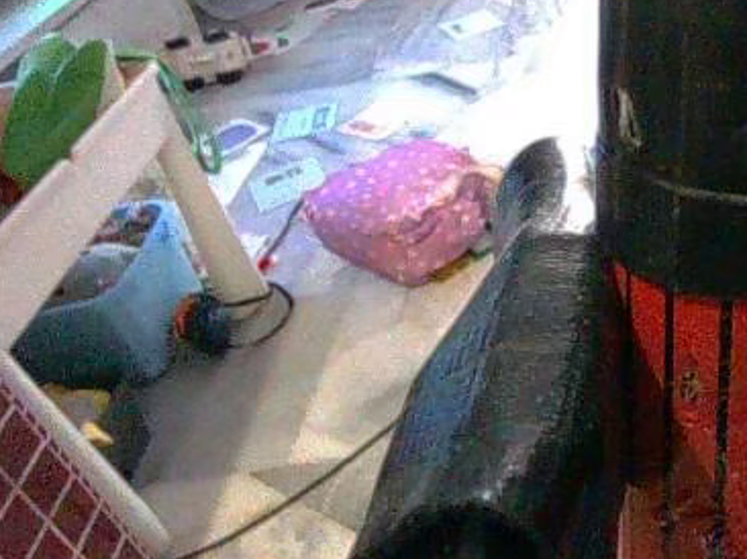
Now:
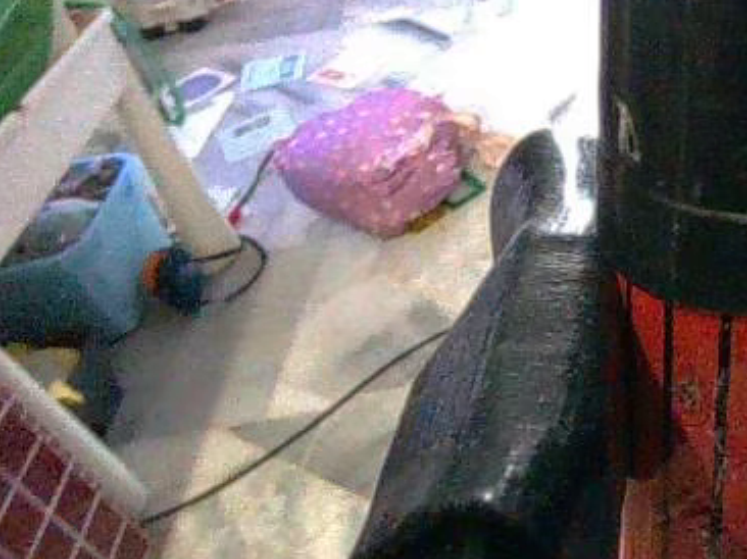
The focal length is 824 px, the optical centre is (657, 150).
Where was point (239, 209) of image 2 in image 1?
[269, 255]
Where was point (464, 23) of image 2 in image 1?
[491, 77]
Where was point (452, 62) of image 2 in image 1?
[478, 115]
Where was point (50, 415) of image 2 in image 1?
[81, 454]
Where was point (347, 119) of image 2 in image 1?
[377, 169]
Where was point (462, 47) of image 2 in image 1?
[488, 101]
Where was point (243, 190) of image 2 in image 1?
[273, 238]
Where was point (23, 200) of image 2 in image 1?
[66, 245]
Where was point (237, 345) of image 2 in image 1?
[263, 391]
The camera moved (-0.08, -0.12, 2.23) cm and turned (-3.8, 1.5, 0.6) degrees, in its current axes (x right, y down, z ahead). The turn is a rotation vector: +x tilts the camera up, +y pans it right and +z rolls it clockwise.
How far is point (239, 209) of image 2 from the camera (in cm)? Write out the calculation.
Match in image 1: (269, 255)
Lens distortion: small
Without the rotation = (269, 255) rotated by (3.8, -1.5, -0.6) degrees = (246, 205)
Disparity in x = 246 − 239 = 7 px, too small to triangulate
Estimated depth ≈ 125.0 cm
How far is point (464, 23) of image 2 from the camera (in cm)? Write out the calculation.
Match in image 1: (491, 77)
Lens distortion: small
Without the rotation = (491, 77) rotated by (3.8, -1.5, -0.6) degrees = (466, 23)
Disparity in x = 466 − 464 = 2 px, too small to triangulate
Estimated depth ≈ 161.6 cm
